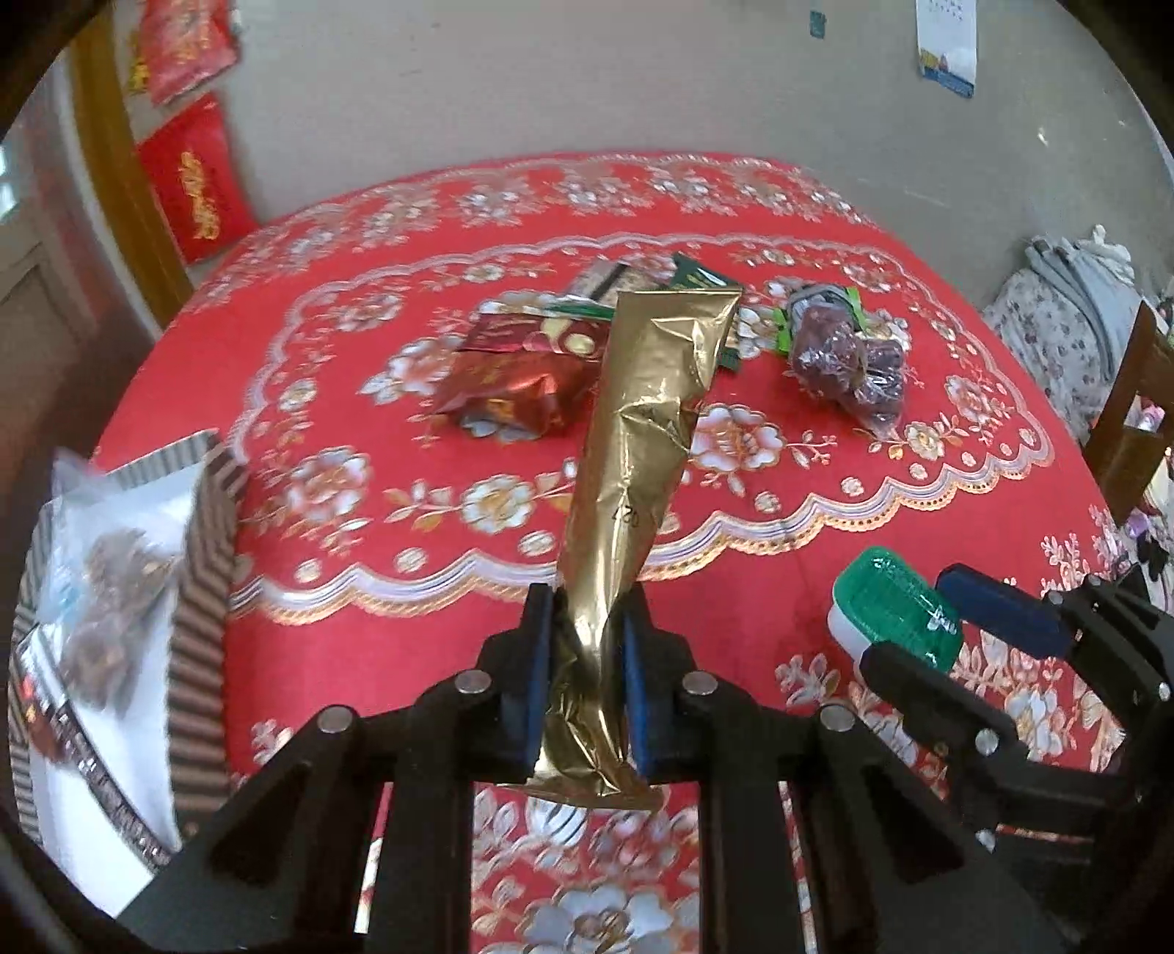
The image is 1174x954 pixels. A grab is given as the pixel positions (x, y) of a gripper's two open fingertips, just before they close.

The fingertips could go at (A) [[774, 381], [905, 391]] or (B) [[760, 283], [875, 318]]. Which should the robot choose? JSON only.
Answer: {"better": "A", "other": "slips"}

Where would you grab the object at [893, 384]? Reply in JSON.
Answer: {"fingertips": [[769, 349], [905, 388]]}

